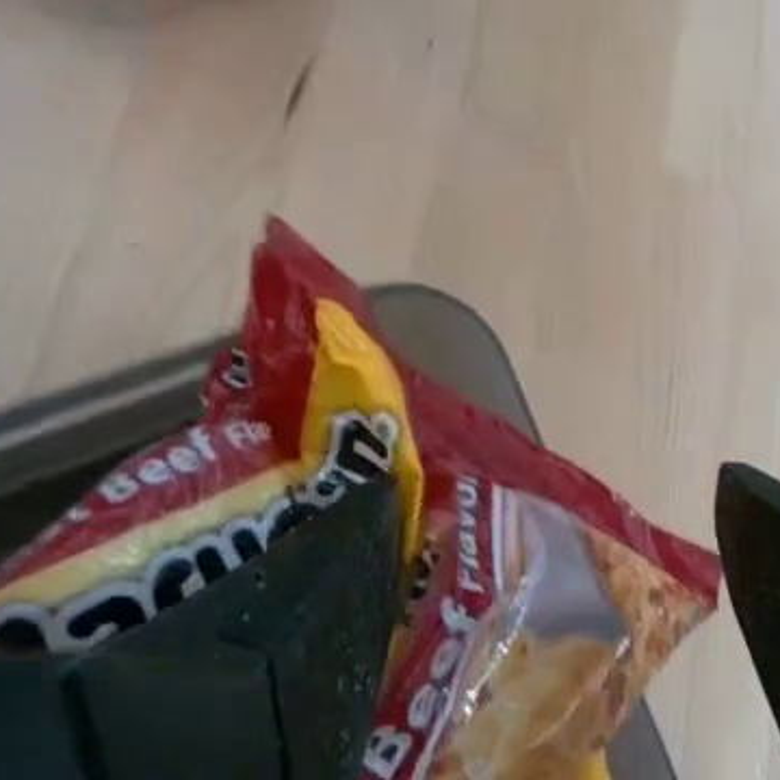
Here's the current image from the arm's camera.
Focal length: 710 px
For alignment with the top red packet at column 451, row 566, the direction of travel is left.
